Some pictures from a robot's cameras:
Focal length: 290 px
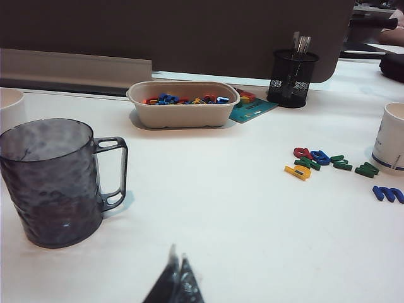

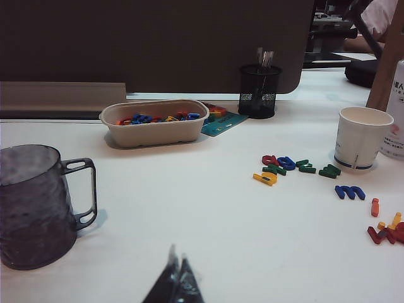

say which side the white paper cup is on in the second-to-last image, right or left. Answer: right
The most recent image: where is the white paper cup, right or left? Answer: right
